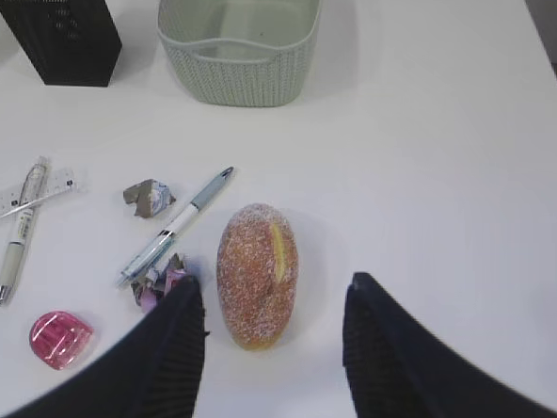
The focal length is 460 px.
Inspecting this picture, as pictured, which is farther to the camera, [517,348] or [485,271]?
[485,271]

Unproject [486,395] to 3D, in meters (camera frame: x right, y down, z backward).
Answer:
(0.030, 0.027, -0.069)

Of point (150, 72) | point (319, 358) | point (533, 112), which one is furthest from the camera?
point (150, 72)

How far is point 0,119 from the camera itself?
484mm

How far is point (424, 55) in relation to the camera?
521 millimetres

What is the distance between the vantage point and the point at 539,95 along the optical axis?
1.591ft

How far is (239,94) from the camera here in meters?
0.459

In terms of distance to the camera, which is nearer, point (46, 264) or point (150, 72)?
point (46, 264)

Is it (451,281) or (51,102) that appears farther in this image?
(51,102)

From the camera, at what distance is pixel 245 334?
13.04 inches

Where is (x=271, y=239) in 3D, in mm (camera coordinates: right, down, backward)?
(-5, 23, -342)

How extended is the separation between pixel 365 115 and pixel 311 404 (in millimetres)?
282

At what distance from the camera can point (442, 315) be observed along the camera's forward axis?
0.371 metres

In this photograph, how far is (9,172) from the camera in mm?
449

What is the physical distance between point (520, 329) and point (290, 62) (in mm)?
291

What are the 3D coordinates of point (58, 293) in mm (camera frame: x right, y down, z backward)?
(-182, 69, -387)

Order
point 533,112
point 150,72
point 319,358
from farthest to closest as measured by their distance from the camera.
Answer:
point 150,72 → point 533,112 → point 319,358

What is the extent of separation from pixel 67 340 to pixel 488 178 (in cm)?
38.6

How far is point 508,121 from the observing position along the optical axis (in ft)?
1.537

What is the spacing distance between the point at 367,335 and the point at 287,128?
389mm

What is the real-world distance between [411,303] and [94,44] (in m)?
0.394

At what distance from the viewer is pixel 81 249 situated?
0.407m

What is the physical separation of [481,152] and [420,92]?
0.092 metres
